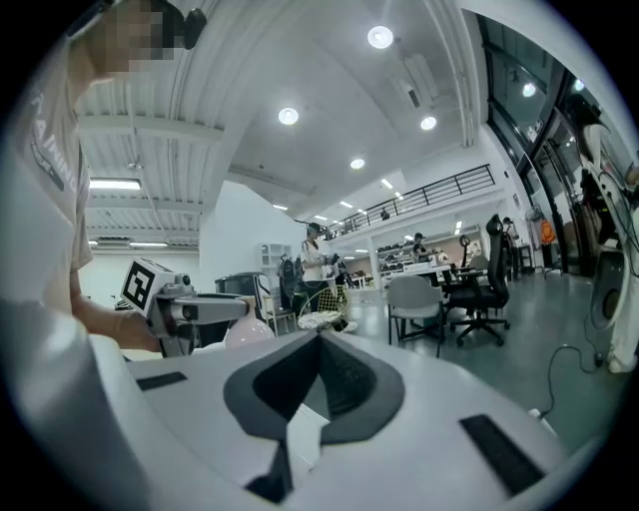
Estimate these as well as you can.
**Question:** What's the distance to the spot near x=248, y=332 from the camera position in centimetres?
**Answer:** 19cm

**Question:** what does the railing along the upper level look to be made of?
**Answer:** dark painted metal

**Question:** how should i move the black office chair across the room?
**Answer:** roll it on its wheels

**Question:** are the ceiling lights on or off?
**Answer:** the ceiling lights are on.

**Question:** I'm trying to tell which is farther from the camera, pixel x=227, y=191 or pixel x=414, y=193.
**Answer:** pixel x=414, y=193

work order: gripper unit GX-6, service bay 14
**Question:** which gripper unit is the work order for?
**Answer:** GX-6

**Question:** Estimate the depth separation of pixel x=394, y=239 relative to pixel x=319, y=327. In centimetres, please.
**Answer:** 495cm

